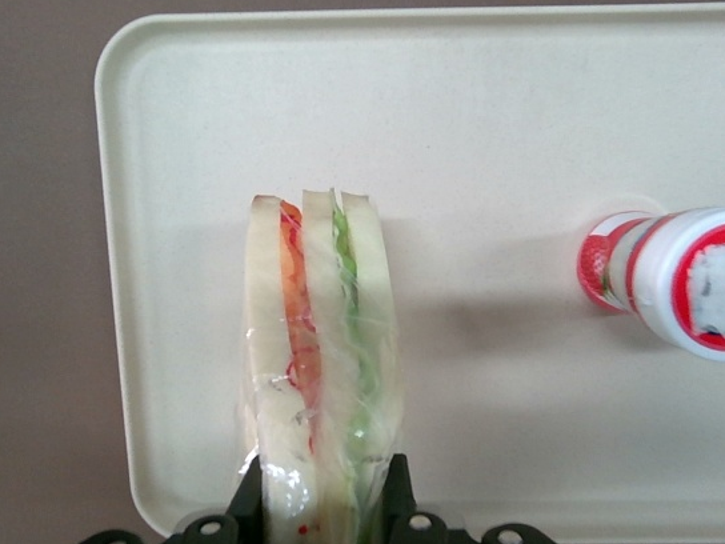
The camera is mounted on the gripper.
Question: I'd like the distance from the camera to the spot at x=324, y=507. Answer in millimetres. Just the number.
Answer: 130

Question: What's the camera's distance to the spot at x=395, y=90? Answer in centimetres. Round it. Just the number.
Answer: 25

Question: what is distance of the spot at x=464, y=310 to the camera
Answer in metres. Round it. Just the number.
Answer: 0.26

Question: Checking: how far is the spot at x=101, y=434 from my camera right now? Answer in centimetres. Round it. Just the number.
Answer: 28

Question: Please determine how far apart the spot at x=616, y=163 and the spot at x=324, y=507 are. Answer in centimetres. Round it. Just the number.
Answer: 21

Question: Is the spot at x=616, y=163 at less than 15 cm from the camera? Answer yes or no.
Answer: No

